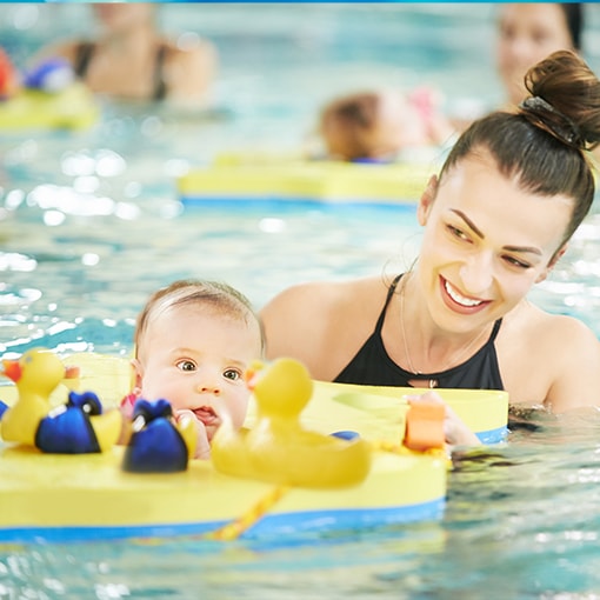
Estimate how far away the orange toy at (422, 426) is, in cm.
469.9
